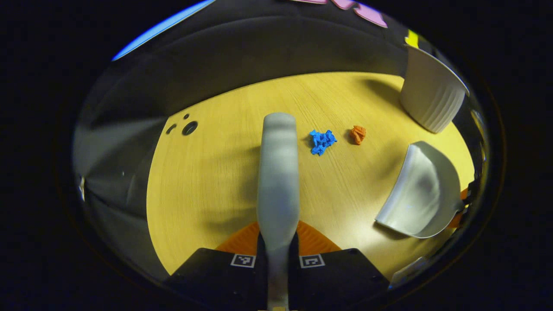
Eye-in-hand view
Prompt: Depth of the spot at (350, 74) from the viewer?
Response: approximately 346 mm

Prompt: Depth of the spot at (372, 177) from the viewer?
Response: approximately 179 mm

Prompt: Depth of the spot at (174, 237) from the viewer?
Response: approximately 163 mm

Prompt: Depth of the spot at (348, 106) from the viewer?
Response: approximately 264 mm

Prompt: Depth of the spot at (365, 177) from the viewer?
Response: approximately 181 mm

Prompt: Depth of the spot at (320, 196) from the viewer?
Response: approximately 180 mm

